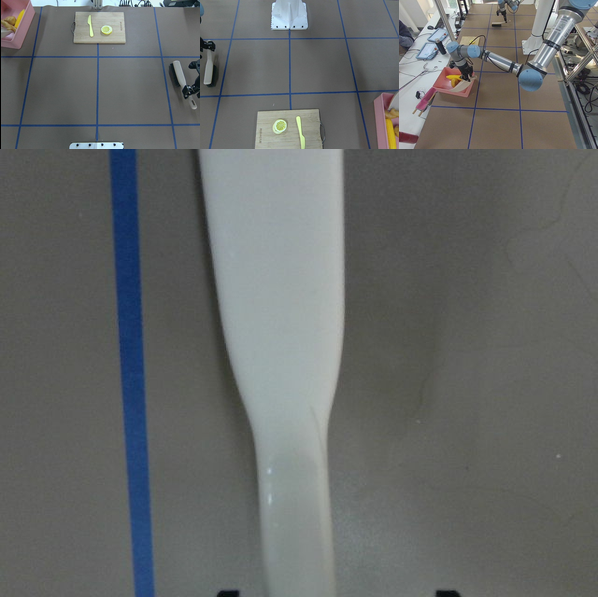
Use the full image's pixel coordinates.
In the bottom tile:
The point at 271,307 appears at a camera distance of 166 mm.
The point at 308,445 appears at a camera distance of 184 mm.
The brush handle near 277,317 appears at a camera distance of 167 mm.
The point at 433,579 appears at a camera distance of 225 mm.
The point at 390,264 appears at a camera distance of 178 mm.
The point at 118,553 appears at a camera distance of 213 mm.
